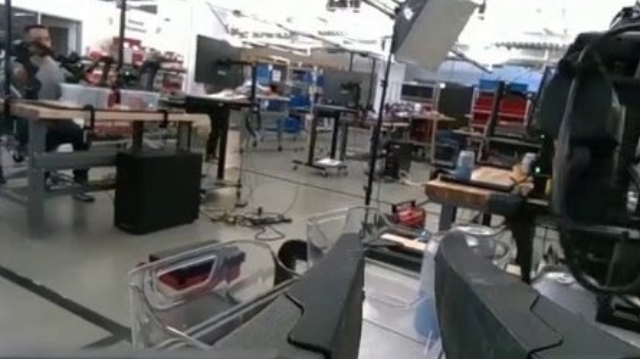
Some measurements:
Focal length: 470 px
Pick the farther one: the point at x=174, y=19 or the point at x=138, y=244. the point at x=174, y=19
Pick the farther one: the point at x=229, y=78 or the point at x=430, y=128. the point at x=430, y=128
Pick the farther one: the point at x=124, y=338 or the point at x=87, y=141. the point at x=87, y=141
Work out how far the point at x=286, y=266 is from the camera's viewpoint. 0.73 m
